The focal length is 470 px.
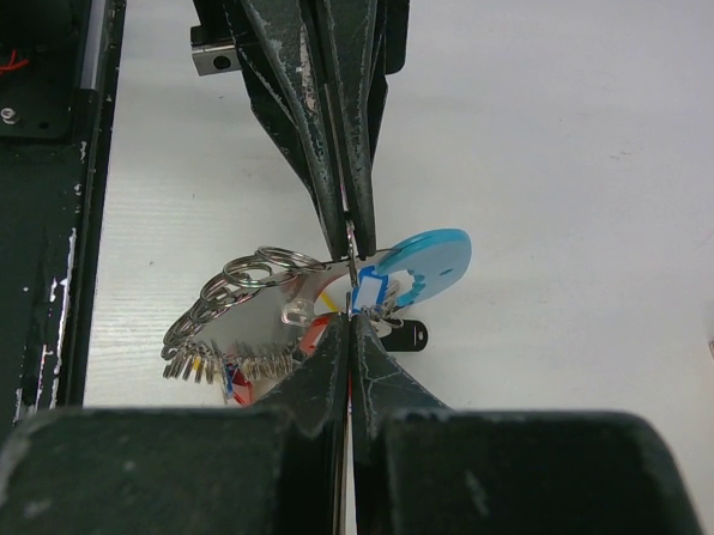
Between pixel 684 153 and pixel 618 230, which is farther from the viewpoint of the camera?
pixel 684 153

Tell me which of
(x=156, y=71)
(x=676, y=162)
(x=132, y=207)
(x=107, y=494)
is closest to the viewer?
(x=107, y=494)

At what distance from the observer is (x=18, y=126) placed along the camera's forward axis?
0.316 m

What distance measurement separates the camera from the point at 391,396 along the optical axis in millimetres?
83

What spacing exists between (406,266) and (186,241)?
0.212 m

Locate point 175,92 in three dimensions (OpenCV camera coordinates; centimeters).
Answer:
(-14.2, -13.7, 36.5)

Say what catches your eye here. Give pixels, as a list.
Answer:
- keyring (435, 260)

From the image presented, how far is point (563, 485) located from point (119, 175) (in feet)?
1.179

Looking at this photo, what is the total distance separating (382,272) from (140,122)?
280 mm

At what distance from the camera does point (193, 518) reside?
3.0 cm

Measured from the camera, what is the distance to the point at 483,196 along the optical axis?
15.55 inches

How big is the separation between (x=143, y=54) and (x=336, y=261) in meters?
0.333

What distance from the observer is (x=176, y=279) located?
1.023ft

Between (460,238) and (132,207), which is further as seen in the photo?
(132,207)

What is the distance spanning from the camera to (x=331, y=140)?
12.5cm

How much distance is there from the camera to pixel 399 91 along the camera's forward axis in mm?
419

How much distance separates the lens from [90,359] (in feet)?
0.927

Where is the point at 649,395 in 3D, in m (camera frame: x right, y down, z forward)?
(0.227, 0.099, 0.359)
